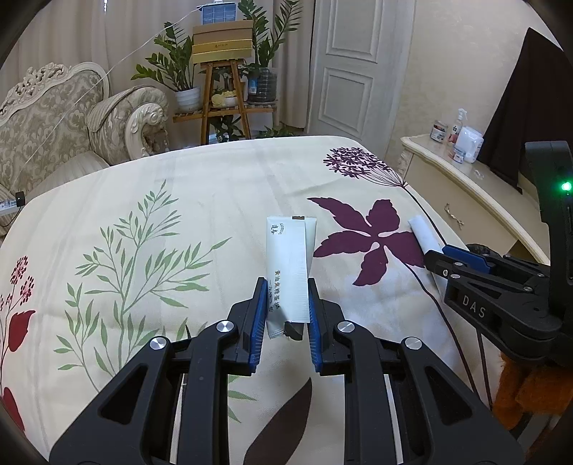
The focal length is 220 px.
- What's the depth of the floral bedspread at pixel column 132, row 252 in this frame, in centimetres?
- 17.3 cm
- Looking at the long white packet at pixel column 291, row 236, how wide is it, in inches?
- 0.9 in
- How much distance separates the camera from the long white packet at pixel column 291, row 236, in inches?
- 5.4 in
